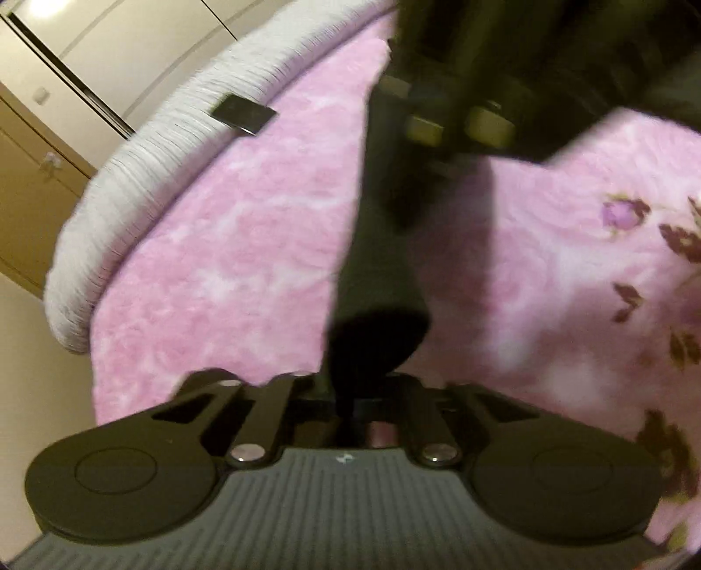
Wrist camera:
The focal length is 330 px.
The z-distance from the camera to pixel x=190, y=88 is 0.759 meters.
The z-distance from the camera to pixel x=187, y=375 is 0.310 meters.
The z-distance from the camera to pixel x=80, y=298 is 0.561 meters.
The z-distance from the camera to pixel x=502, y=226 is 0.230 meters.
